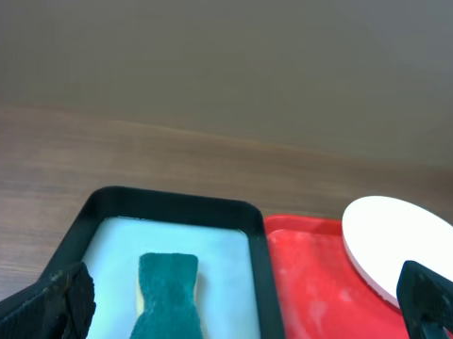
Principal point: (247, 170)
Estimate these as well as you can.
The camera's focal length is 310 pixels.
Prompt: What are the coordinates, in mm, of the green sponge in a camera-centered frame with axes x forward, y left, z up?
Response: [230, 59, -112]

